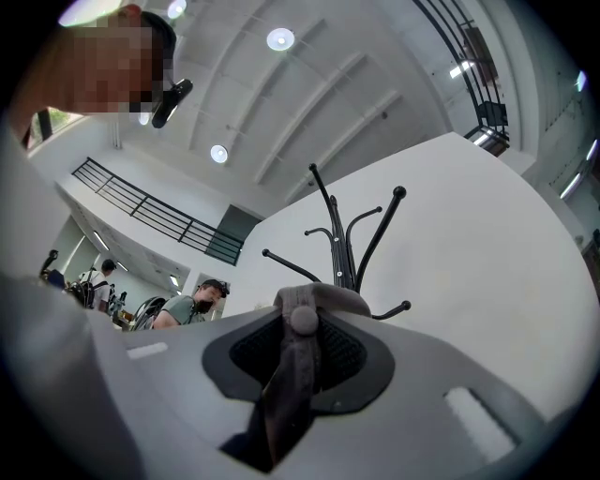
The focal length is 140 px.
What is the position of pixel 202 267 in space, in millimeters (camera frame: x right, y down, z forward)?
(-2363, 679, 2961)

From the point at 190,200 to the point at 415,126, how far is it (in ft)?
23.101

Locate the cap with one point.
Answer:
(298, 361)

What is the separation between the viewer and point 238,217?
14.999ft

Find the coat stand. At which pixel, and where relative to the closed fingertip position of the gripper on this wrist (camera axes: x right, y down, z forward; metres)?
(349, 251), offset (0.122, -0.023, 0.227)

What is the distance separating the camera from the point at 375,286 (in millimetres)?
514

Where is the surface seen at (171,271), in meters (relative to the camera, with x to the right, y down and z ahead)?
(-4.072, 1.002, 3.439)

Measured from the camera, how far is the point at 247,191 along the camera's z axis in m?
5.165

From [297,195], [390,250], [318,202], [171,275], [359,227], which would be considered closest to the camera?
[390,250]

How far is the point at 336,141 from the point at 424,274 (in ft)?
15.426

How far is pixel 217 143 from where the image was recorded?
3.908m

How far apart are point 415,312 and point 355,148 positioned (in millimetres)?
4730

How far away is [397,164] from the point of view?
679 millimetres

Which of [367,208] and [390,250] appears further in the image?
[367,208]

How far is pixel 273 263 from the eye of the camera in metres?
1.473

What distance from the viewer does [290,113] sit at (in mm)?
3315

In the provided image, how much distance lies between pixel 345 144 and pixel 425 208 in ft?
14.258

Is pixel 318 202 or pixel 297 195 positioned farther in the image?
pixel 297 195

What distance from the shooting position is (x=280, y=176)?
5043 millimetres
